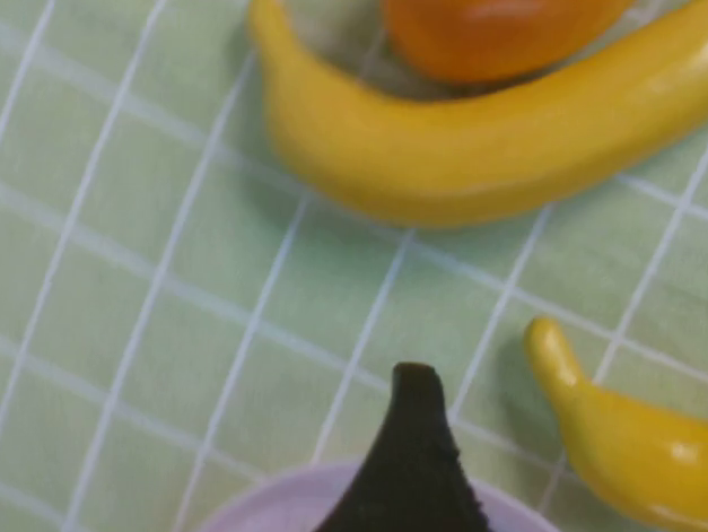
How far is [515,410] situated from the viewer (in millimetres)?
243

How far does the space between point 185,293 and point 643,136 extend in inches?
6.57

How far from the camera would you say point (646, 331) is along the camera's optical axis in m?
0.236

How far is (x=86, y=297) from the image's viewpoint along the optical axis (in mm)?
266

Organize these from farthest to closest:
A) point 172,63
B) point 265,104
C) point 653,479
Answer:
point 172,63, point 265,104, point 653,479

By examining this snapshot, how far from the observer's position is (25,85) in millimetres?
266

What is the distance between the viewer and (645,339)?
236 mm

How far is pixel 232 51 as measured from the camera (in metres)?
0.253

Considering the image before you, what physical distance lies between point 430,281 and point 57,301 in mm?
146

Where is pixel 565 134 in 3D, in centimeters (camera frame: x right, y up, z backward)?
(6.3, 3.9, -20.5)

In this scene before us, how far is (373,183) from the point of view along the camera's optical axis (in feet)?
0.709

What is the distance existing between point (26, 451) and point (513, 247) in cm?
20.6

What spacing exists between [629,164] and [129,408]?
20.0 cm

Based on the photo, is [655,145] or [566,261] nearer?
[655,145]

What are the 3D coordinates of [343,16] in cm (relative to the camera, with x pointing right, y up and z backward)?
(-0.4, 9.0, -24.7)

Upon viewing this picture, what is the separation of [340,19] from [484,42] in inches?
2.56

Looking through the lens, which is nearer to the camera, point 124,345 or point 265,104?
point 265,104

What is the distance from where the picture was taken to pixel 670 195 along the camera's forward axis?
0.234 metres

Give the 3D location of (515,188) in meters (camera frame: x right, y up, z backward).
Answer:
(0.049, 0.023, -0.207)

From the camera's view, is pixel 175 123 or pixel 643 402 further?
pixel 175 123

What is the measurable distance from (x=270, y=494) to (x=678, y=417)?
0.136 meters

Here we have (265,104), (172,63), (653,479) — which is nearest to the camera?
(653,479)

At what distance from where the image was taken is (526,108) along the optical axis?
8.24 inches
